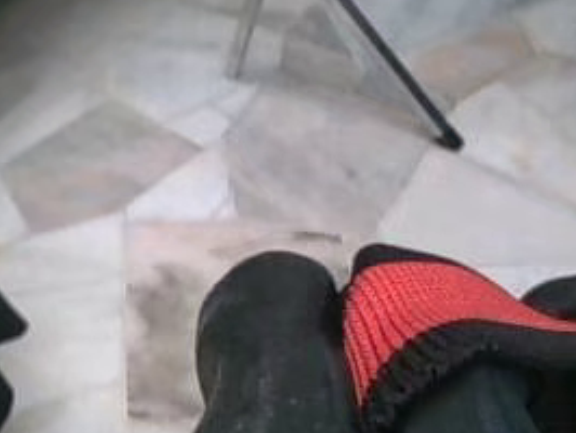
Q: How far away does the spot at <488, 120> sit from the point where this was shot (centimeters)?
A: About 122.5 cm
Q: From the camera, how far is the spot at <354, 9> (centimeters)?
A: About 113.3 cm
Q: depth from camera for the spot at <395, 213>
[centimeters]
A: About 115.4 cm
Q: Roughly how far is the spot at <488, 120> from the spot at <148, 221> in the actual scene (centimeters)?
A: About 49.9 cm
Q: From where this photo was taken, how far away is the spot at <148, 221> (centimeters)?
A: About 124.4 cm
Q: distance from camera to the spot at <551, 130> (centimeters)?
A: About 118.5 cm
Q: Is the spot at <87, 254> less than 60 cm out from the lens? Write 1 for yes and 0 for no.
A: 0
